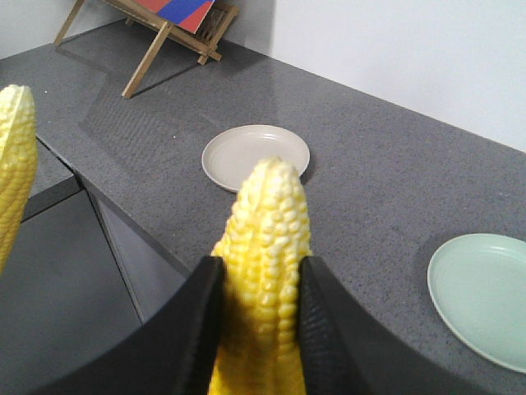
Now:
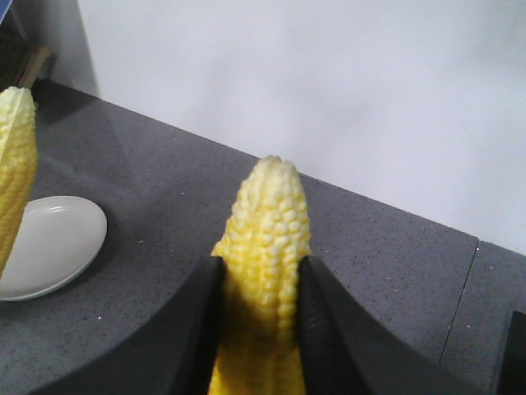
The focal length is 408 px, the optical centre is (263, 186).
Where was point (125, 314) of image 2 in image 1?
[326, 218]
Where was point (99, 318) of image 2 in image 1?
hidden
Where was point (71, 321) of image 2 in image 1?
hidden
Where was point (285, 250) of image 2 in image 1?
moved
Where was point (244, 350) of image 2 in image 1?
moved
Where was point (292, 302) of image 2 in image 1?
moved
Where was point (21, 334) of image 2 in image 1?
hidden
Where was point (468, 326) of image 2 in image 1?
out of view
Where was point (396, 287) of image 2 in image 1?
out of view
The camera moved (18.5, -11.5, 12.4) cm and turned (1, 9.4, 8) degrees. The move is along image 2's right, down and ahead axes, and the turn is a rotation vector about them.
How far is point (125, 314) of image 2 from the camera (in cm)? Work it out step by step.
In image 1: (326, 218)
Lens distortion: small
With the camera's turn undone = (326, 218) rotated by (-1, -9.4, -8) degrees = (263, 220)
Parallax in x = 263 - 125 = 138 px
Pixels from centre = 263 - 263 = 0 px
Depth = (focal length × move right - pixels from centre × move ahead) / parallax = (408 × 18.5 - 0 × 12.4) / 138 = (7548 - 0) / 138 = 7548 / 138 = 54.7 cm
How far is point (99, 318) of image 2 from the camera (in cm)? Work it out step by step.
In image 1: hidden, so can't triangulate
Estimated depth ≈ 55.0 cm
